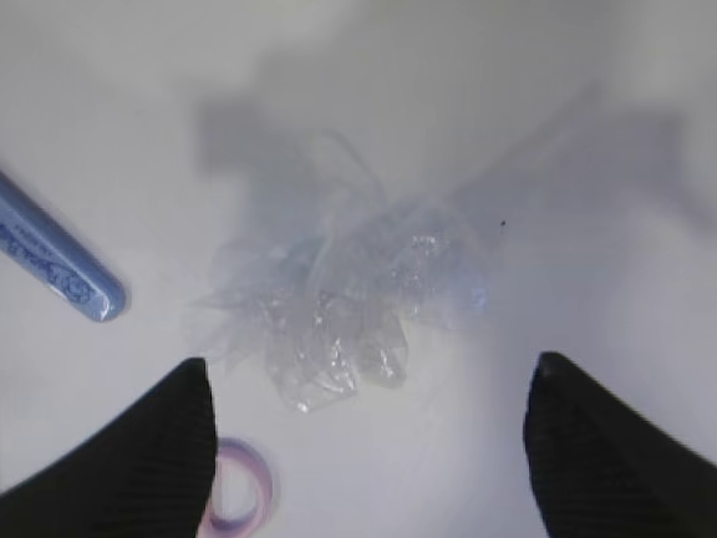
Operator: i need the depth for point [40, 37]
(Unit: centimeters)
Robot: ~21.2 cm
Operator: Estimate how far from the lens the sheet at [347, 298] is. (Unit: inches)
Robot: ~8.3 in
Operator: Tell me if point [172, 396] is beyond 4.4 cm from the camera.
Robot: yep
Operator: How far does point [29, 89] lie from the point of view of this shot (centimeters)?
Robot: ~21.5 cm
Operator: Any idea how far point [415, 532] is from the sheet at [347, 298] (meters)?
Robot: ~0.086 m
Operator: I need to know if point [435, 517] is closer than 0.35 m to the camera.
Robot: yep
